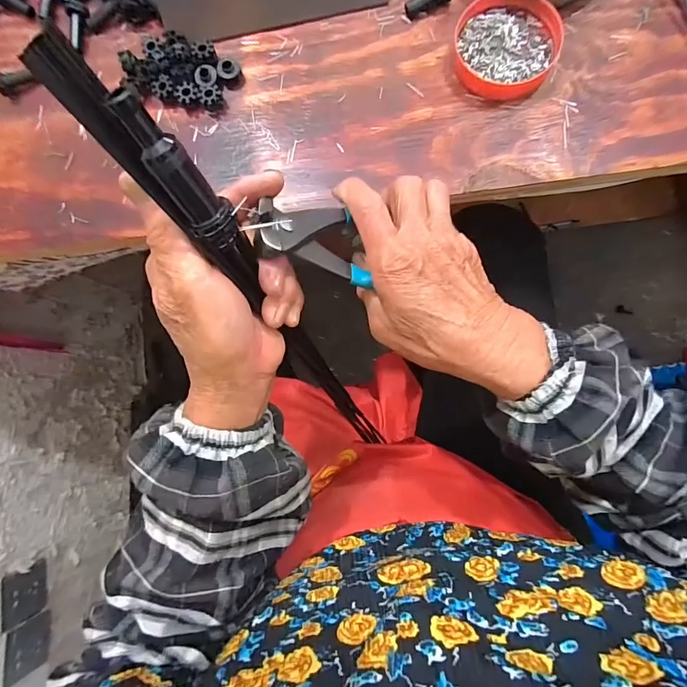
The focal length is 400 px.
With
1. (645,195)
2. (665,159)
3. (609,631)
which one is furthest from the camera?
(645,195)

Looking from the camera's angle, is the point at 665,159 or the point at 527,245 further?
the point at 527,245

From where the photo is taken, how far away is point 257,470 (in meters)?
0.237

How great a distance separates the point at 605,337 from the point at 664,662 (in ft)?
0.541

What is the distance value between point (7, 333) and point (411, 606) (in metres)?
0.898

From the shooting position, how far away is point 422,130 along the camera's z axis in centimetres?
31.9

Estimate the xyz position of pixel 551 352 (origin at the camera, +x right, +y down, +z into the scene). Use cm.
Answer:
(12.6, 0.5, 23.5)

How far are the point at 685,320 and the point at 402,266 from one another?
3.687 ft

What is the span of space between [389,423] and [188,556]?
0.346 metres

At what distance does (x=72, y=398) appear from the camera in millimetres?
897

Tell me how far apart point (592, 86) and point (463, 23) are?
114 millimetres

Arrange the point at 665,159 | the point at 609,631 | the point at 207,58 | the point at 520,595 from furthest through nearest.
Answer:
1. the point at 207,58
2. the point at 665,159
3. the point at 520,595
4. the point at 609,631

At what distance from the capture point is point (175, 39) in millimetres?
342

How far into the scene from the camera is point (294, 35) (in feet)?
1.138

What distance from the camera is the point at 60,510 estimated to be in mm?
824

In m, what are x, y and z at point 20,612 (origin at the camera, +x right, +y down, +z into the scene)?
(-0.559, 0.467, 0.717)

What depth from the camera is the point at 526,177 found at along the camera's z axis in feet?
1.000

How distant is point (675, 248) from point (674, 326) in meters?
0.206

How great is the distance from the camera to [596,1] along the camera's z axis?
1.036 ft

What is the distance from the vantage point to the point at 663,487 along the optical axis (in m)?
0.218

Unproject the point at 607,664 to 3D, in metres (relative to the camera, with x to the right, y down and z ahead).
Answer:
(0.114, 0.138, 0.165)

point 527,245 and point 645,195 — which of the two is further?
point 645,195

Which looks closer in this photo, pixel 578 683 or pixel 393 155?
pixel 578 683
